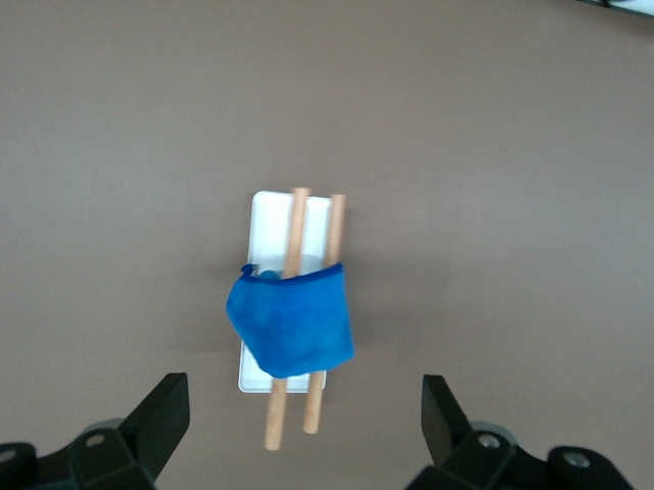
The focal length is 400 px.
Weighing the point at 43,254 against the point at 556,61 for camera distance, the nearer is the point at 43,254.
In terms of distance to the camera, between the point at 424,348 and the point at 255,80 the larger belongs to the point at 424,348.
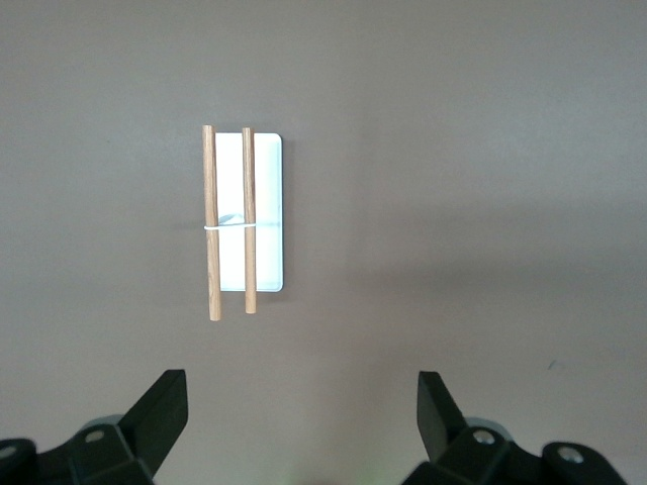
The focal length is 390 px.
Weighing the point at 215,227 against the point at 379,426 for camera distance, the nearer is the point at 215,227.
